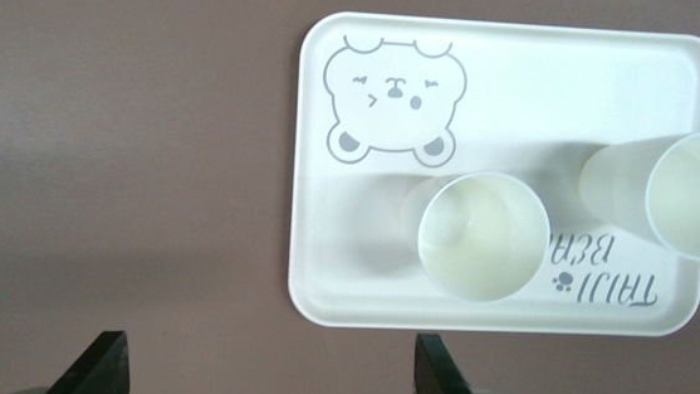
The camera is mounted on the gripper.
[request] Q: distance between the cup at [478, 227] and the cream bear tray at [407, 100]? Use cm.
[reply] Approx. 10.6cm
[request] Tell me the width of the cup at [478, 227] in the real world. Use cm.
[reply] Approx. 8.2cm
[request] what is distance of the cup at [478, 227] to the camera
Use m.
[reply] Approx. 0.355m
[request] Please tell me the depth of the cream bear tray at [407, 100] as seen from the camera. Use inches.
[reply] Approx. 13.8in
